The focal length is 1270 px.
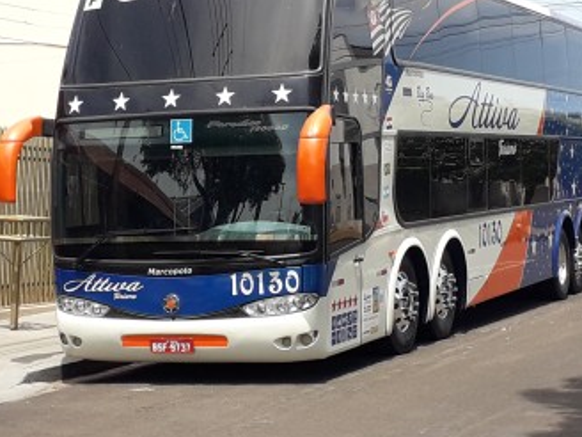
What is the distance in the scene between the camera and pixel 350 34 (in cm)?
1158

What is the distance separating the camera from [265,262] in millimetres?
10861

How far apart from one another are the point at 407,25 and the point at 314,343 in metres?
3.80

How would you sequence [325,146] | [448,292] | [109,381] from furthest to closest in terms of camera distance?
[448,292] → [109,381] → [325,146]

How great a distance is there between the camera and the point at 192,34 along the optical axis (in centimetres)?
1132

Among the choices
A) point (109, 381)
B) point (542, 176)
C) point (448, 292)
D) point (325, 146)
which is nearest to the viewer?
point (325, 146)

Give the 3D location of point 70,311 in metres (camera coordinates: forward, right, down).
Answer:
(11.51, -2.00, 0.84)

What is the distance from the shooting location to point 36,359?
1220 centimetres

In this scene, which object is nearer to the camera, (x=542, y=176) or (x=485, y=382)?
(x=485, y=382)

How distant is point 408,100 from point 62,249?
391cm

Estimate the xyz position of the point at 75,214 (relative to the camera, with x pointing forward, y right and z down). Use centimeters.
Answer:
(1142, -194, -4)

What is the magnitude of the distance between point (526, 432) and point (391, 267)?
150 inches

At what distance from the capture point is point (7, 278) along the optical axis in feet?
49.2

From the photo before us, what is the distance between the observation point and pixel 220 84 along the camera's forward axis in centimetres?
1102

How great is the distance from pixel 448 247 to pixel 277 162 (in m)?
4.05

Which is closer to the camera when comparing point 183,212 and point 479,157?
point 183,212

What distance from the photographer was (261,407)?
10.1 meters

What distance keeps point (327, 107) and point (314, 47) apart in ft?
3.02

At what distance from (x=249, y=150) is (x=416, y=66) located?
3.03 metres

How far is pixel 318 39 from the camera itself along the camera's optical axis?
1104 centimetres

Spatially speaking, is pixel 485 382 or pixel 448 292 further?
pixel 448 292

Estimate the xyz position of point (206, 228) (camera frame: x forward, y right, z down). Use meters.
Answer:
(10.97, -0.73, 0.08)

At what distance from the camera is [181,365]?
41.2ft
